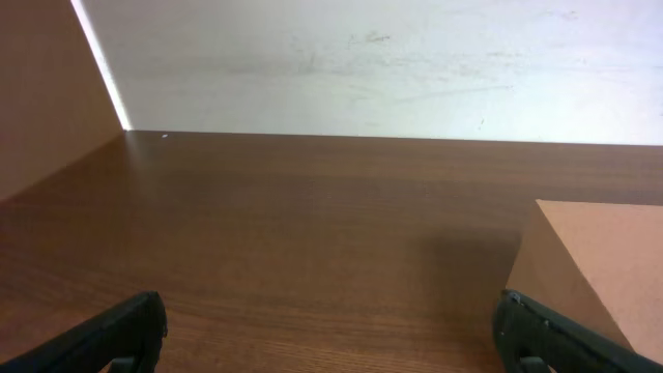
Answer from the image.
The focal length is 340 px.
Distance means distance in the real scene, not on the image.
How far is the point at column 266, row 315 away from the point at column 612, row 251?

0.260 meters

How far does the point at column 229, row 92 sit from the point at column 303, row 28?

0.188 meters

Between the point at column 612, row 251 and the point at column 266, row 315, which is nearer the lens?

The point at column 612, row 251

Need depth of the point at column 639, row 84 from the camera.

0.509 meters

